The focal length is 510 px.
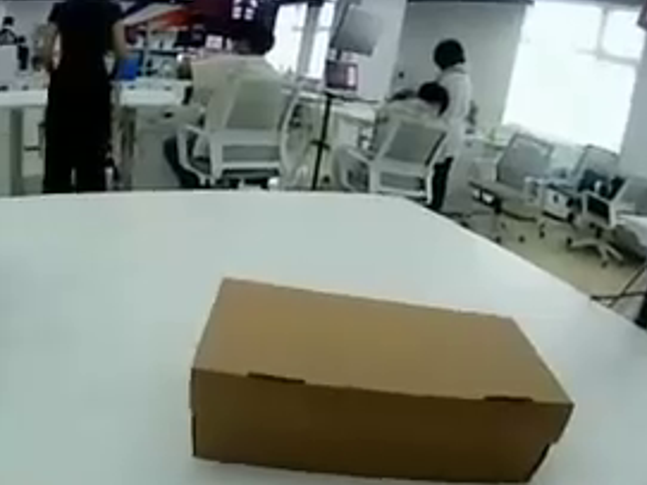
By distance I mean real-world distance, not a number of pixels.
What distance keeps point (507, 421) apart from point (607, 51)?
533.1 cm

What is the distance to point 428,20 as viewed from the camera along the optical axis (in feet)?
21.27

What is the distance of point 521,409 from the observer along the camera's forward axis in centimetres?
34.5

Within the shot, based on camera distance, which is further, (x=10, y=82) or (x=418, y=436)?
(x=10, y=82)

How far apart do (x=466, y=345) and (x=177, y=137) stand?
258.5 centimetres

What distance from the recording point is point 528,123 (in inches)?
204.35

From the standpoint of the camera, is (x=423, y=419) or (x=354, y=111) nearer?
(x=423, y=419)

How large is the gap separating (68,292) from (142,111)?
254.1cm

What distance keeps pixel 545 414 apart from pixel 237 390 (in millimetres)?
234

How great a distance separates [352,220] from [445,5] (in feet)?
20.71

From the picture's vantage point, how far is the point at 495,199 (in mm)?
4266

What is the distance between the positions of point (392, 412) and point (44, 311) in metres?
0.42

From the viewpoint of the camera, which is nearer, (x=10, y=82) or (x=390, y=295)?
(x=390, y=295)

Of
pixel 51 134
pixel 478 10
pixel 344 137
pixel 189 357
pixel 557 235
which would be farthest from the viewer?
pixel 478 10

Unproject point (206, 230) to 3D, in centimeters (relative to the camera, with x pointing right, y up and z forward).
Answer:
(-20.0, 2.3, 85.2)

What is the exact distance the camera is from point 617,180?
404.1cm

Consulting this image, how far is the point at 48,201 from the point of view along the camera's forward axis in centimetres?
88.0

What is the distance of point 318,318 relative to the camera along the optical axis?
0.42 metres

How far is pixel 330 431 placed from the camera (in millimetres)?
348

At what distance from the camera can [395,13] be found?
643.2cm

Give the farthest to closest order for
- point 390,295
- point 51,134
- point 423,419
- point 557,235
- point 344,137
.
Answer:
point 557,235
point 344,137
point 51,134
point 390,295
point 423,419

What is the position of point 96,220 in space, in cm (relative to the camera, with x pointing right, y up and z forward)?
(-39.3, 4.5, 81.8)

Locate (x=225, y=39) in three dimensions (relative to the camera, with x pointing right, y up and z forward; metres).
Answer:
(-0.655, 1.381, 3.181)
